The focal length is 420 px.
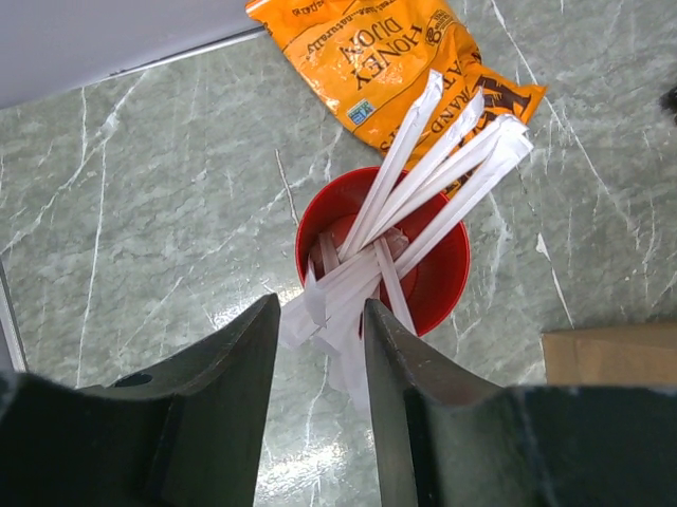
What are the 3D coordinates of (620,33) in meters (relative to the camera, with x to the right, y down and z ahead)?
(0.294, -0.231, 0.425)

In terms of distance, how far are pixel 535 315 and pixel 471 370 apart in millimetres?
83

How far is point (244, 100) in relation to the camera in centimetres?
40.9

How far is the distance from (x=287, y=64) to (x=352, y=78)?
0.075m

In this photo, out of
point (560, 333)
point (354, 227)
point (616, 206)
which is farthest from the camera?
point (616, 206)

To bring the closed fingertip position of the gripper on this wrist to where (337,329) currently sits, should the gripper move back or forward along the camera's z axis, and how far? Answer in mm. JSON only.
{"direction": "forward", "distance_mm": 59}

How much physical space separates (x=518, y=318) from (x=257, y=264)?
0.841ft

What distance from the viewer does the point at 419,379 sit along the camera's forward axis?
0.254ft

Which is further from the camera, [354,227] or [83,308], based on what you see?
[83,308]

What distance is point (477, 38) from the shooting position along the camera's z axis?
420mm

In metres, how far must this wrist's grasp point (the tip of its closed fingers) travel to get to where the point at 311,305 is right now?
0.063

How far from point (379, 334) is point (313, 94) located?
13.93 inches

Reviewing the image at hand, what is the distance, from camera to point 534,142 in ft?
1.355

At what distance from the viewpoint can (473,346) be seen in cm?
39.4

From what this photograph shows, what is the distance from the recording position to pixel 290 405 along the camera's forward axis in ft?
1.265

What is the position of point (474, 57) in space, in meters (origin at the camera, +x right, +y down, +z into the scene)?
(0.134, -0.195, 0.402)

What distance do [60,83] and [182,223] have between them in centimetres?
18.3

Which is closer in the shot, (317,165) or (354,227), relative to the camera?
(354,227)

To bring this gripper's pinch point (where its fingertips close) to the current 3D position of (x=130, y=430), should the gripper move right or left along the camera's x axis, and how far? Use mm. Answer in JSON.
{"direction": "left", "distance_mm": 19}

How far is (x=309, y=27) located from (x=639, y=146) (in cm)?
34.8

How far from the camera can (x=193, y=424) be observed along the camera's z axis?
6.4cm

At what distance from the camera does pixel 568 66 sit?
0.420 m

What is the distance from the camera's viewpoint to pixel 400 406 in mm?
65

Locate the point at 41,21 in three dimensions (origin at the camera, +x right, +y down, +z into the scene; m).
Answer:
(-0.281, -0.223, 0.390)

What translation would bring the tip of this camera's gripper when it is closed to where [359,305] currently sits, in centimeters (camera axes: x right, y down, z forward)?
(1.9, 1.1, 9.1)

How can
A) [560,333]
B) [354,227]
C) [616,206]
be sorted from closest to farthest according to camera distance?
[354,227] → [560,333] → [616,206]
